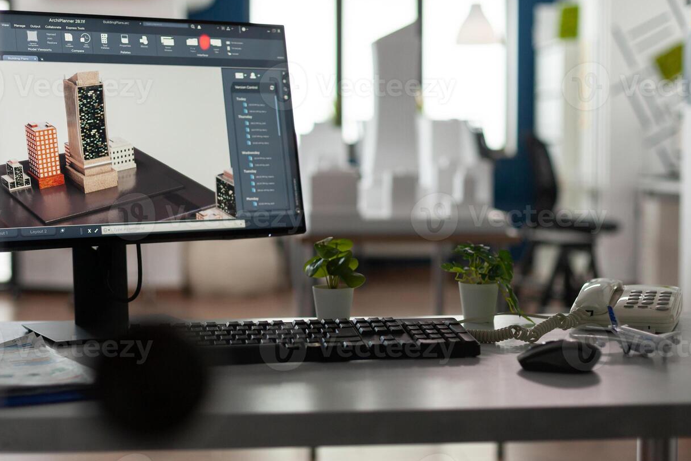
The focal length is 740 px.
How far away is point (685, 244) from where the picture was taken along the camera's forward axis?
3428mm

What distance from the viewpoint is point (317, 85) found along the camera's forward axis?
6741 millimetres

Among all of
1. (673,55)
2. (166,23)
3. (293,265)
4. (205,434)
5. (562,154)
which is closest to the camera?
(205,434)

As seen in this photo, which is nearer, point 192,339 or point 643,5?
point 192,339

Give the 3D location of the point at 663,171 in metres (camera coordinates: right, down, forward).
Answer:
(2.30, -0.42, 5.46)

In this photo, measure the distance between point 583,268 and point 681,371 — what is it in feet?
17.3

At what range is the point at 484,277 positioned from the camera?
4.07 ft

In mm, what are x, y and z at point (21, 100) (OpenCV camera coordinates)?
(-464, -187, 1056)

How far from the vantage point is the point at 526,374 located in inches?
35.4

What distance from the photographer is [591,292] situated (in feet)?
3.85

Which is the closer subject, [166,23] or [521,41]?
[166,23]

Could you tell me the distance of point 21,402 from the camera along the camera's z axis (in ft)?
2.44

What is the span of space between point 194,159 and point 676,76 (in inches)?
183

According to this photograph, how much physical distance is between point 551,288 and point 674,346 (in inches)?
155

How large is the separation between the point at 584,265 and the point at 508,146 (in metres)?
1.40

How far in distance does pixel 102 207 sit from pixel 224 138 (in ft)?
0.72

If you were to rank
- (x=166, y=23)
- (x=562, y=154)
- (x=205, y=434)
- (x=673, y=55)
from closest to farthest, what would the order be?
(x=205, y=434)
(x=166, y=23)
(x=673, y=55)
(x=562, y=154)

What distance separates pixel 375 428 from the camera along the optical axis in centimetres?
74

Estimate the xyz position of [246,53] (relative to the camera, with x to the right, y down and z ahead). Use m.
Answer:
(-0.16, -0.28, 1.19)

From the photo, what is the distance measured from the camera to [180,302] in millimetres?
5217

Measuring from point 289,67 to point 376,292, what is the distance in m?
4.69

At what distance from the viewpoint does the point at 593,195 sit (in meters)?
5.76
